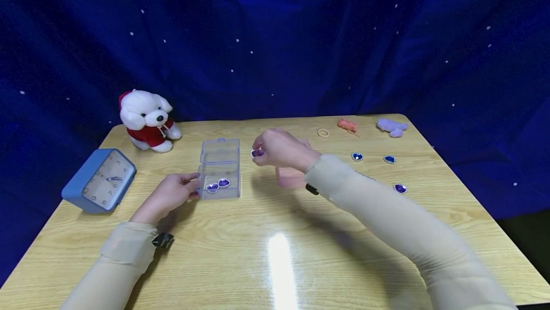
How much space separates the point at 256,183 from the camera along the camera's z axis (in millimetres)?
551

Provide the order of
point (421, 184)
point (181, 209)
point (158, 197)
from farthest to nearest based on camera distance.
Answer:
point (421, 184), point (181, 209), point (158, 197)

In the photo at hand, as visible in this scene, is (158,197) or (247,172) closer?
(158,197)

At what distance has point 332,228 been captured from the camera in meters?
0.462

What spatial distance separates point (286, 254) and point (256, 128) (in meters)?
0.427

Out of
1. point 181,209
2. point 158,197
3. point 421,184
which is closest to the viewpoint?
point 158,197

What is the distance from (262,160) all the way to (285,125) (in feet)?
1.071

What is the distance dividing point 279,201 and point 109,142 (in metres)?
0.551

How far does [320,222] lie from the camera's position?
0.472 m

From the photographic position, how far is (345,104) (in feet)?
2.363

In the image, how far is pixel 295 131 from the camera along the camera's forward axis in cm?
68.5

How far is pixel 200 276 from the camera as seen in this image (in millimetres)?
402

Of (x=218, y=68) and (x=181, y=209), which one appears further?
(x=218, y=68)

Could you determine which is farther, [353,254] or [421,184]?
[421,184]

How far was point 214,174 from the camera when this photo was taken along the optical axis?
1.873 ft

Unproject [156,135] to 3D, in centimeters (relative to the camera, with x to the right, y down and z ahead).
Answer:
(-31.8, -5.9, 59.2)

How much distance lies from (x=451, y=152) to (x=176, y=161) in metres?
0.760

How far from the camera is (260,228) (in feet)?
1.528

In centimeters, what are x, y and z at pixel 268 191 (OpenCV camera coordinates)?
(-0.7, 10.0, 53.0)

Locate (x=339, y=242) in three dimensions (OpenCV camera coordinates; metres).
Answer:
(0.140, 0.198, 0.444)

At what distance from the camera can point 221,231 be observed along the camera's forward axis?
18.21 inches

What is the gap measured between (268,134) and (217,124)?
1.232 feet

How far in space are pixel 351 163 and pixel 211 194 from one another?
15.07 inches
